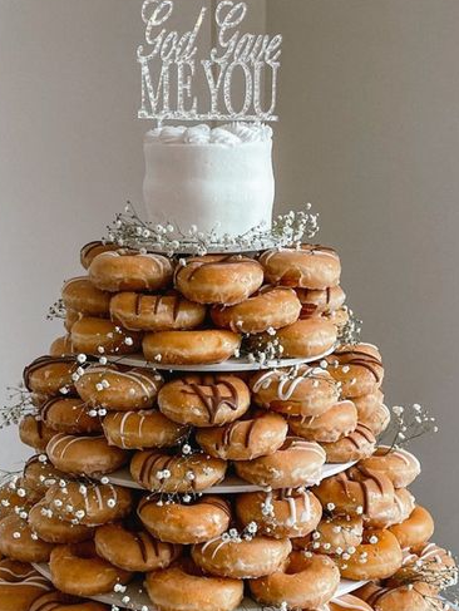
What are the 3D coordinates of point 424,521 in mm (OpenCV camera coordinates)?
(265, 293, 1255)

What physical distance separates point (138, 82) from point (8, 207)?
45 centimetres

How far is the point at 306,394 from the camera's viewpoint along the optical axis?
1.09 meters

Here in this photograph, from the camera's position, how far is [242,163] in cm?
120

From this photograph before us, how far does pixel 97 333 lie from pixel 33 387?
5.8 inches

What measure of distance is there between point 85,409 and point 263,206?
13.9 inches

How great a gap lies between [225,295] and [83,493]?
30 centimetres

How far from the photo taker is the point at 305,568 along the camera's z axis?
1092 mm

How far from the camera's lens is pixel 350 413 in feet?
3.82

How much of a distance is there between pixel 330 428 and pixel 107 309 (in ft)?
1.05

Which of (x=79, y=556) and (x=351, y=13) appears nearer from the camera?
(x=79, y=556)

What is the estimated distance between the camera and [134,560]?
41.6 inches

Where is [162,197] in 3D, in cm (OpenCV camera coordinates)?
(-9, -14, 121)

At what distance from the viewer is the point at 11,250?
2163mm

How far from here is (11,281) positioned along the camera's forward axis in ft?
7.14

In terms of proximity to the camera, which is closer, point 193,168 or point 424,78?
point 193,168

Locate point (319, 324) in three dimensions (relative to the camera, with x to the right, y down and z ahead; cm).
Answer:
(11, 2, 116)

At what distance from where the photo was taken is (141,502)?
1104 millimetres

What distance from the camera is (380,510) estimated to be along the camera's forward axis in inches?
45.7

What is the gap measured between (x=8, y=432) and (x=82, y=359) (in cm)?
118

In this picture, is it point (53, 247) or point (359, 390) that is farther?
point (53, 247)
